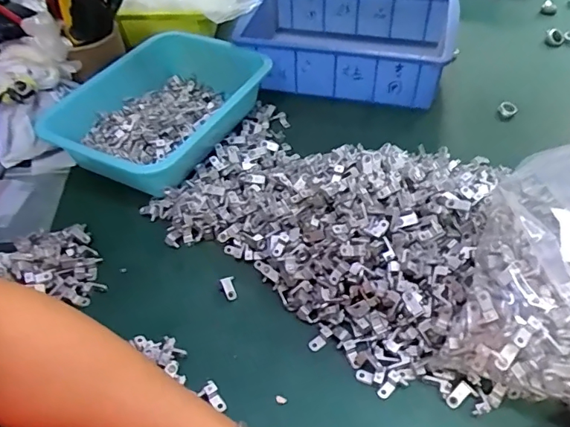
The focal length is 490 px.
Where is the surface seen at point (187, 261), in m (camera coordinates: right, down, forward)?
(-0.105, 0.052, 0.525)

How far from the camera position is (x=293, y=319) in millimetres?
462

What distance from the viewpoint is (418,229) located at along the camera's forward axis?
1.513ft

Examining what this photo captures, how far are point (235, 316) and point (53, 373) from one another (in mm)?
194

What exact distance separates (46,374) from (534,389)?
0.34 m

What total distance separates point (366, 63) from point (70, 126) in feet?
1.30

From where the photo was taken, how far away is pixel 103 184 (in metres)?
0.62

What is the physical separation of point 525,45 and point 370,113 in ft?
1.02

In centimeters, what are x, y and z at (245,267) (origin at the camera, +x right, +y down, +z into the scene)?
(-4.2, 5.6, 50.7)

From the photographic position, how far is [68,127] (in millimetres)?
616

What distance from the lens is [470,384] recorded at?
0.40 meters

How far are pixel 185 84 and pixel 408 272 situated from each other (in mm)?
485

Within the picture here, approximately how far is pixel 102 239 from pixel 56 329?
0.818 feet

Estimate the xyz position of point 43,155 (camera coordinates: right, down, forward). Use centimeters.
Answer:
(-32.4, -7.8, 65.2)

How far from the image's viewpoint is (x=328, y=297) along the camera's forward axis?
45.0 centimetres

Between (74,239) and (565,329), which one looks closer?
(565,329)

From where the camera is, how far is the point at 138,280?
51.0 centimetres

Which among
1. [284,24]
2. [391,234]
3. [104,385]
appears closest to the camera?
[104,385]

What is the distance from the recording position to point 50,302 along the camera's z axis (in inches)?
12.79

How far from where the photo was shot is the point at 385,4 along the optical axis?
30.33 inches

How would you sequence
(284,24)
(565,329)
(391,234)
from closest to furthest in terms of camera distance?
(565,329)
(391,234)
(284,24)

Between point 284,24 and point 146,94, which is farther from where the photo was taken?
point 284,24

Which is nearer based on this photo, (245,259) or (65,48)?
(245,259)
